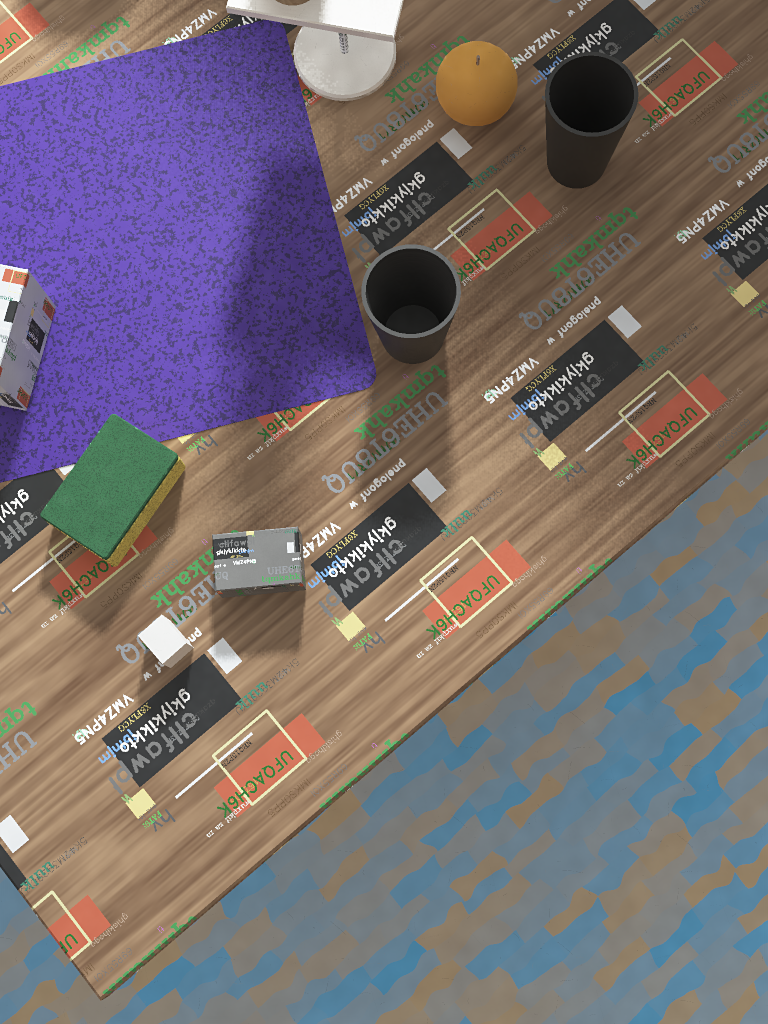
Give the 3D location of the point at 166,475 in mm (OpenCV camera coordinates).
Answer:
(-157, -26, 977)

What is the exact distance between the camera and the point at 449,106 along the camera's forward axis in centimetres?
102.7

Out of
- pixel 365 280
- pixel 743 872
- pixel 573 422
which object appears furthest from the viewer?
pixel 743 872

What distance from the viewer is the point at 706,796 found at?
1.563m

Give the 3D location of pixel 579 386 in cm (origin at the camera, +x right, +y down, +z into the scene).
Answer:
(14.7, -9.4, 101.4)

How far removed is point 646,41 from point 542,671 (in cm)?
77.1

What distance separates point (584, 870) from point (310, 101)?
3.031 ft

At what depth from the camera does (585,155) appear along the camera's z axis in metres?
0.980

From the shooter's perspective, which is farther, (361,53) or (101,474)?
(361,53)

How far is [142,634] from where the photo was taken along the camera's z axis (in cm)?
95.5

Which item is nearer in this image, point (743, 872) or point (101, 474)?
point (101, 474)

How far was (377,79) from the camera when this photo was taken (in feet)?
3.492

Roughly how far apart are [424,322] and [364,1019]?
874mm

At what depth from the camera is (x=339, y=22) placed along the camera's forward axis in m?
0.914

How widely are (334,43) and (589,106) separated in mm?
212

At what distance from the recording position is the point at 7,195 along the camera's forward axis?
41.82 inches

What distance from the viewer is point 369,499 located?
1.002 meters
